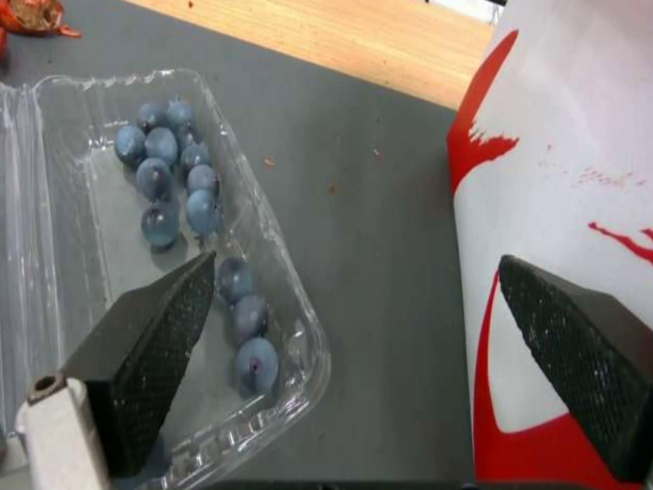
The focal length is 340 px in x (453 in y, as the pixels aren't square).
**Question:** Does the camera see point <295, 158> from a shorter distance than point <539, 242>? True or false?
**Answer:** false

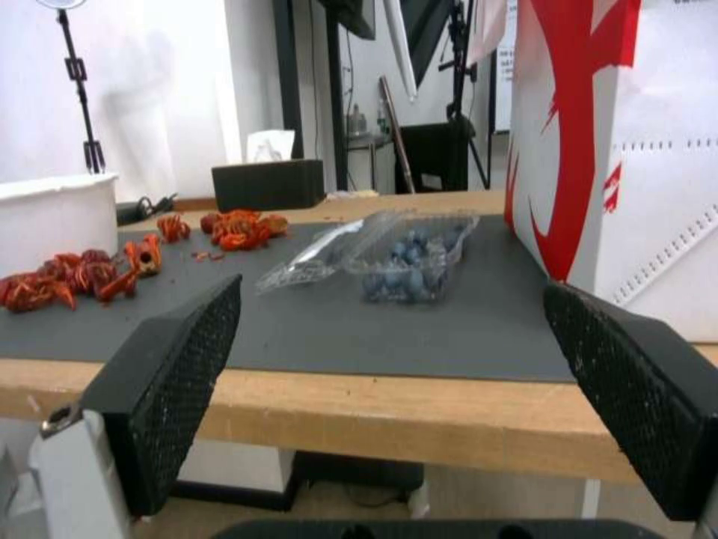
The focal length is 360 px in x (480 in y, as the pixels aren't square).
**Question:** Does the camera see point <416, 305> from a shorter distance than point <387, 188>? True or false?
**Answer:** true

